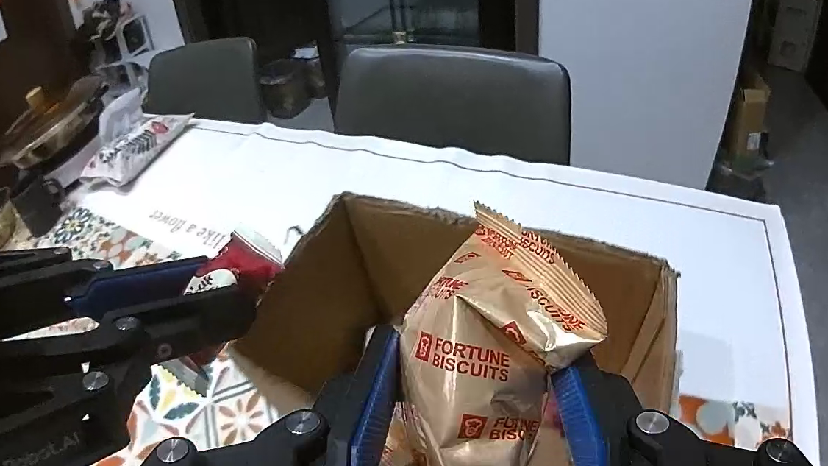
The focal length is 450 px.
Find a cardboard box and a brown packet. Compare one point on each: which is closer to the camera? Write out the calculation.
Cardboard box: pixel (748, 110), depth ≈ 118.1 cm
Brown packet: pixel (507, 313), depth ≈ 10.5 cm
Depths: 10.5 < 118.1
Closer to the camera: brown packet
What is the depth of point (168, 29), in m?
1.62
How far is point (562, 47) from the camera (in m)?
1.26
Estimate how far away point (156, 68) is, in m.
0.83
